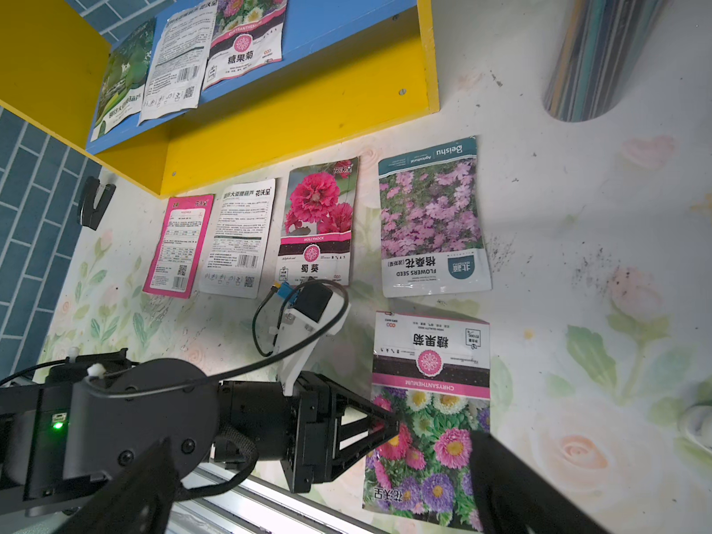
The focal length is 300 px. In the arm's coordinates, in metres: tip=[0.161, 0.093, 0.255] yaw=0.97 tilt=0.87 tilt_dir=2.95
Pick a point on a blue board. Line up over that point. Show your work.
Blue board: at (320, 23)
Spot straight below the gripper: (417, 403)
Error right in the image: about -0.046 m
Error up in the image: about 0.343 m
Image right, in the arm's axes = (cos(yaw), sin(yaw)) = (cos(0.97), sin(0.97)) = (0.565, 0.825)
Image up, in the arm's axes = (-sin(yaw), cos(yaw)) = (-0.825, 0.565)
Move = error right * image right + error up * image up = -0.046 * (0.565, 0.825) + 0.343 * (-0.825, 0.565) = (-0.309, 0.156) m
New position = tip + move = (0.161, 0.093) + (-0.309, 0.156) = (-0.148, 0.249) m
Distance to move = sqrt((-0.309)^2 + 0.156^2) = 0.346 m
Lined up before moving (within 0.02 m)? 0.346 >= 0.02, so no
